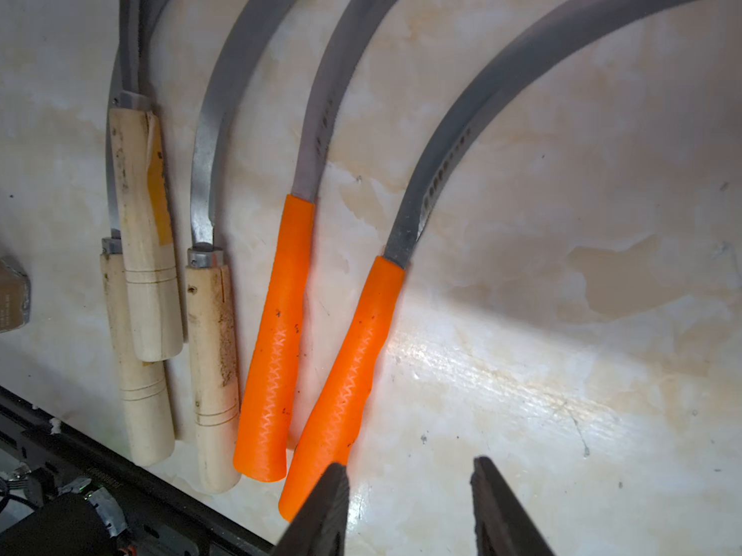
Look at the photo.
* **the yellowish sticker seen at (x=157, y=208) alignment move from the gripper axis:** Left 14cm; up 4cm.
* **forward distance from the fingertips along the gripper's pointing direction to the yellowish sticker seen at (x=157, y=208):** 12cm.
